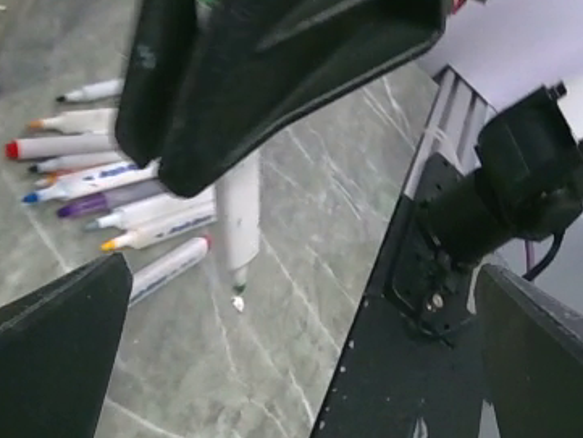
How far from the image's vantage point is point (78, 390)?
0.409 ft

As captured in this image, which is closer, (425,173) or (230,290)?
(230,290)

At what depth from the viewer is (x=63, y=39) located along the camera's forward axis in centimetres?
38.8

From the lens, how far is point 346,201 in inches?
18.80

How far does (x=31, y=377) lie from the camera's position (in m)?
0.105

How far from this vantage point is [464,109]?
2.279 ft

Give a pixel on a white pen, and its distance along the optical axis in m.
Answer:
(243, 220), 0.183 m

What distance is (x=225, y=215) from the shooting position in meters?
0.182

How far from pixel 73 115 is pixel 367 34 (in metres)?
0.237

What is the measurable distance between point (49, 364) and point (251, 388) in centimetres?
23.8

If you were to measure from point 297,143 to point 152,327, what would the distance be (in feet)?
0.674

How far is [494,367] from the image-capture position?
13.2 centimetres

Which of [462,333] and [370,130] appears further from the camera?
[370,130]

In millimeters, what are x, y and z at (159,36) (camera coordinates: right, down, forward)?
(-28, -39, 136)

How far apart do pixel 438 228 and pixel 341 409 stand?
184 millimetres

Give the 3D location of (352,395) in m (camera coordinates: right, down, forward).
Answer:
(0.037, 0.105, 0.378)

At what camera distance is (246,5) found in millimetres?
123

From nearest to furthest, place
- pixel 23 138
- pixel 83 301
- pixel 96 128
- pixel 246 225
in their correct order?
pixel 83 301, pixel 246 225, pixel 23 138, pixel 96 128
